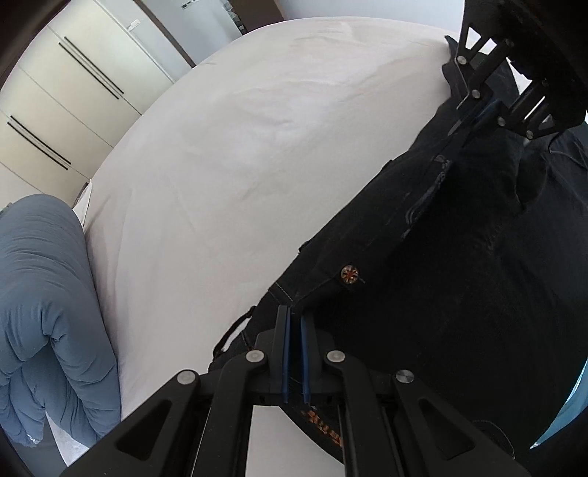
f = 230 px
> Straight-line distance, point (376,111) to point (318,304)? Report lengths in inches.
10.9 in
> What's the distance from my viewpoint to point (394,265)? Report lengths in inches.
6.2 in
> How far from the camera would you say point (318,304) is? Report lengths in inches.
4.5 in
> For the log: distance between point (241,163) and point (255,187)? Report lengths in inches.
2.3 in
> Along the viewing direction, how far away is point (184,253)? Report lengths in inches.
11.2 in
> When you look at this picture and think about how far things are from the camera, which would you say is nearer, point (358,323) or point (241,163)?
point (358,323)
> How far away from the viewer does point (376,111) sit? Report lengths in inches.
9.8 in
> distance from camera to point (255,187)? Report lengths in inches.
10.9 in
